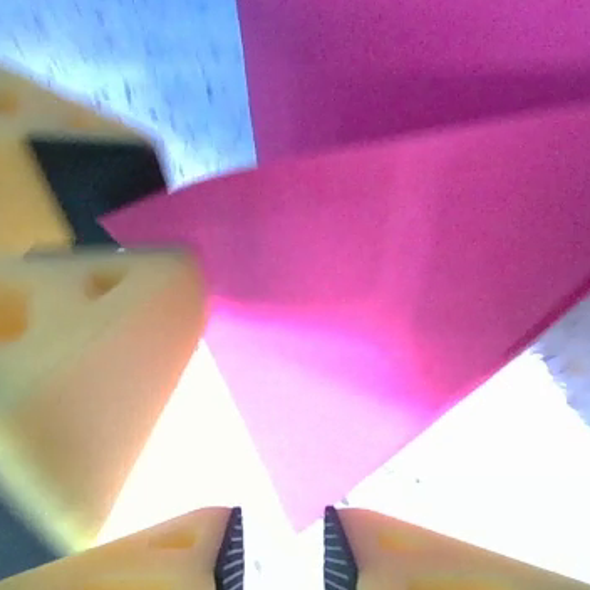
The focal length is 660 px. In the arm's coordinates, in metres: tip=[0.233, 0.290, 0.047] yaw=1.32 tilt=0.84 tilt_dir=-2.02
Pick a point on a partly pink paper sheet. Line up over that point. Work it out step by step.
Partly pink paper sheet: pixel (411, 295)
Spot straight below the gripper: (450, 436)
Error right in the picture ≈ -0.005 m
Error up in the picture ≈ 0.028 m
Picture right, in the arm's axes = (cos(yaw), sin(yaw)) = (cos(1.32), sin(1.32)) = (0.248, 0.969)
Picture up, in the arm's axes = (-sin(yaw), cos(yaw)) = (-0.969, 0.248)
Move = error right × picture right + error up × picture up = -0.005 × (0.248, 0.969) + 0.028 × (-0.969, 0.248) = (-0.028, 0.002) m
Goal = tip + move = (0.233, 0.290) + (-0.028, 0.002) = (0.205, 0.292) m
Length of the move = √((-0.028)² + 0.002²) = 0.028 m
Lined up already (within 0.02 m)? 0.028 ≥ 0.02, so no
